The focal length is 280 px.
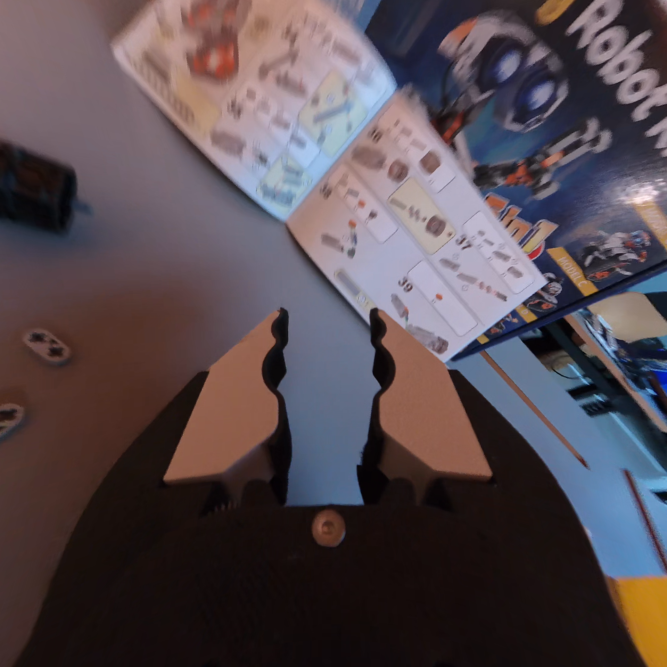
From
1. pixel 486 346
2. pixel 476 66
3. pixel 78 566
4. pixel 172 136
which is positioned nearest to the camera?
pixel 78 566

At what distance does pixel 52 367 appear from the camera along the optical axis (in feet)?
0.35

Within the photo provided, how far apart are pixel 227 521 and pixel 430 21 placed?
10.83 inches

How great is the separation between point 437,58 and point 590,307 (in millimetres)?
1978

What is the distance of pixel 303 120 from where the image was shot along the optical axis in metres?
0.20

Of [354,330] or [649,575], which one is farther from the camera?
[649,575]

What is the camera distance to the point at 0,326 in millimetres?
103

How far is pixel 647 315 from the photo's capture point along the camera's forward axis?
4.819 ft

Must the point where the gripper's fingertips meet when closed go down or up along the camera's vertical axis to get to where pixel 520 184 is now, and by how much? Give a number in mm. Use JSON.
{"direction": "up", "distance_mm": 91}

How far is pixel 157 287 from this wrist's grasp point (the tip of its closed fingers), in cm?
9.1

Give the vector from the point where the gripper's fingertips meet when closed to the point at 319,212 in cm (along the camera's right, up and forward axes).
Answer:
(-0.9, 8.4, 7.3)

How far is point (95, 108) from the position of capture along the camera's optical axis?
17.9cm

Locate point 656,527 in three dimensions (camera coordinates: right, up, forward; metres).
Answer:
(0.564, -0.338, 0.488)

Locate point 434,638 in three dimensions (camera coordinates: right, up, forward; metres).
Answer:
(0.014, -0.042, 0.039)

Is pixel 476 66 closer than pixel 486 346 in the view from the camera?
Yes

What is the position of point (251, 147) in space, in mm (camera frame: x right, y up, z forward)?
(-60, 135, 204)

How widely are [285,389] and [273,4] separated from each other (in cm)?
25.9

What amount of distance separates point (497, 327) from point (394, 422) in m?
0.23

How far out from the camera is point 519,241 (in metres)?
0.21

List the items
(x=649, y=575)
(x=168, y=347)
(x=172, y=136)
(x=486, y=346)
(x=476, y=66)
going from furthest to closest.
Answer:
(x=649, y=575) → (x=486, y=346) → (x=172, y=136) → (x=476, y=66) → (x=168, y=347)

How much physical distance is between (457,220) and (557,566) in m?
0.21

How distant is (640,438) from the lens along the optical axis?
420.6cm

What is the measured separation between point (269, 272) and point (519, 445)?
0.582 ft

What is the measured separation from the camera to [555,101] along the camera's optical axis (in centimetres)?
16.9

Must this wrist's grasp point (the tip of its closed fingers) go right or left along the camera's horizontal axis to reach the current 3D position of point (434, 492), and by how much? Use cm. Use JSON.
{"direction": "right", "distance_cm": 2.5}

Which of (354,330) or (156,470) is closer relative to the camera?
(156,470)

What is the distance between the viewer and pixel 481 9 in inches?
6.48
